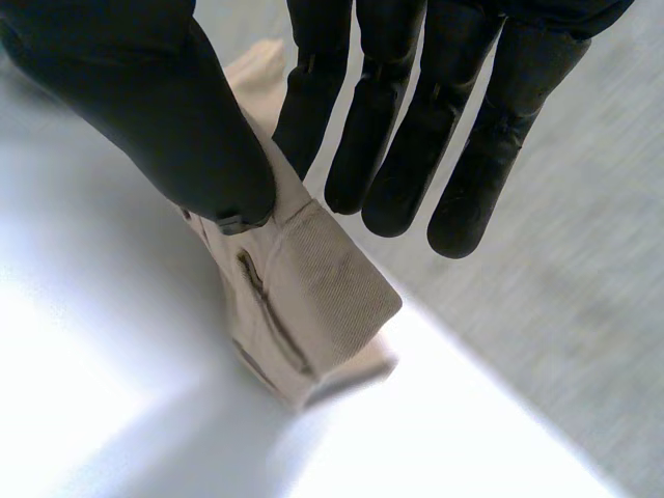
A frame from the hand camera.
Of the point at (603, 167) and the point at (471, 292), the camera is closer to the point at (603, 167).
distance from the point at (494, 296) to the point at (616, 148) is roughly 9.1 inches
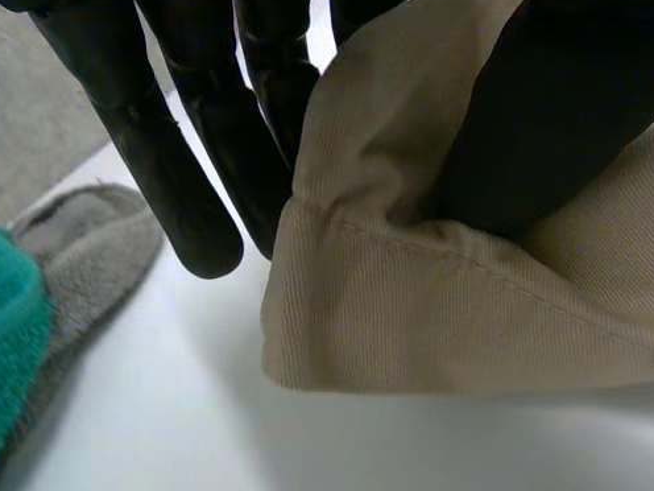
Of the point at (5, 56) and the point at (284, 462), the camera is closer to the point at (284, 462).
distance from the point at (4, 330) to the point at (284, 462) is roughly 5.0 inches
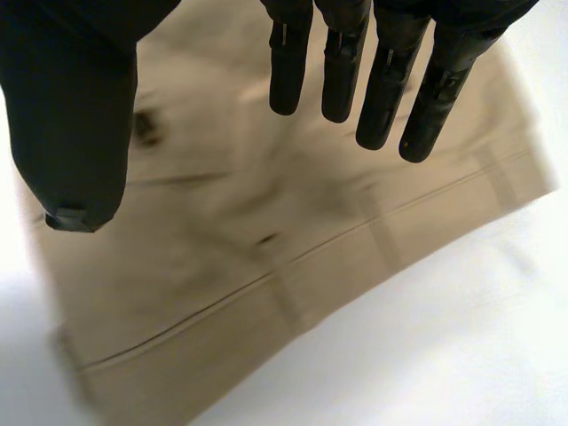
Of the point at (437, 239) and the point at (547, 80), the camera is closer to the point at (437, 239).
distance from the point at (547, 80) to the point at (437, 239) is roughly 12.0 inches
